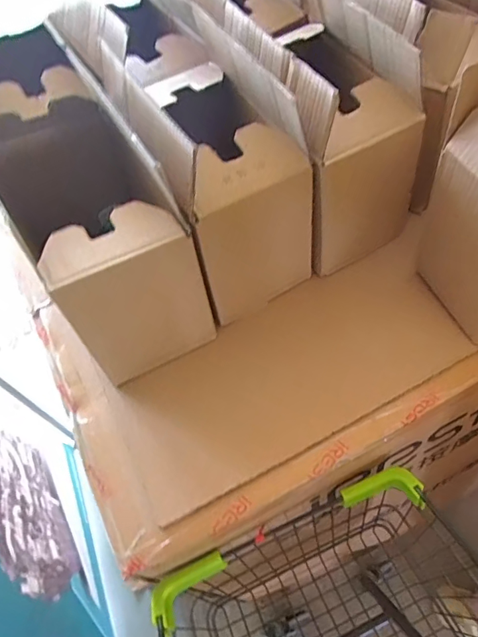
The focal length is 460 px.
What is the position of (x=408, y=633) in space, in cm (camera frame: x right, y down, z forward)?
(24.7, 46.3, 59.7)

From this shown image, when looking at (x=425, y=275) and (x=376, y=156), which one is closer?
(x=376, y=156)

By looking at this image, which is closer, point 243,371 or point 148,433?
point 148,433

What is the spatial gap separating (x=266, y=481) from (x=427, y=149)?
0.426m

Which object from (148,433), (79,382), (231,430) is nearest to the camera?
(148,433)

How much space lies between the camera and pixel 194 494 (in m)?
0.430

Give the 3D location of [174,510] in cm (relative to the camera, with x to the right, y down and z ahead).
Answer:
(-6.1, 18.5, 42.5)

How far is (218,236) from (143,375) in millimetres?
179

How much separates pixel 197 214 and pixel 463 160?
0.243 meters

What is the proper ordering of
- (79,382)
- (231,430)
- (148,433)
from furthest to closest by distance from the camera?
1. (231,430)
2. (79,382)
3. (148,433)

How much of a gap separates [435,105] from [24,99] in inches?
17.51

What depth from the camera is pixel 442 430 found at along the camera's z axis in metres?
0.523

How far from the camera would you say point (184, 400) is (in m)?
0.553

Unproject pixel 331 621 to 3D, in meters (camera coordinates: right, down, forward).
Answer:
(0.135, 0.446, 0.611)

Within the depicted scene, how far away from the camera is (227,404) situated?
58.3cm

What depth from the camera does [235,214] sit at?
0.459 m

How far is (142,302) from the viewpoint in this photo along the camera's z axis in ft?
1.601

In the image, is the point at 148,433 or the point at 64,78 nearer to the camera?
the point at 148,433

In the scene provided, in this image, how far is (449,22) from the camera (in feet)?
1.664

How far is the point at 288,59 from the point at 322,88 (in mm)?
63

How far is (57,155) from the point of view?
22.42 inches

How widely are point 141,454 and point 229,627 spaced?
13.99 inches

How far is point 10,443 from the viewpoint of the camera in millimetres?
942
